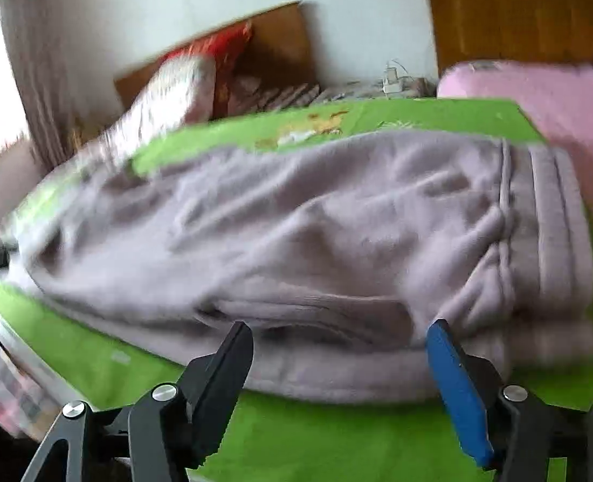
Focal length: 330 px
Input: Which object, pixel (436, 54) or pixel (508, 91), has more distance to the camera?
Output: Pixel (436, 54)
Input: how far is pixel (477, 308) from pixel (436, 54) in real life
Use m.
Output: 1.449 meters
Input: Need to know the nearer one: pixel (494, 57) or pixel (152, 116).
Output: Pixel (494, 57)
Input: Let me know the depth of pixel (267, 64). Use m.
Output: 1.584 meters
Input: Estimate, in the real 3D scene, the distance from pixel (309, 280) to pixel (508, 91). Use m.
Output: 0.921 meters
Input: Compared with pixel (309, 280), is pixel (477, 308) farther from the camera? Yes or no?
Output: No
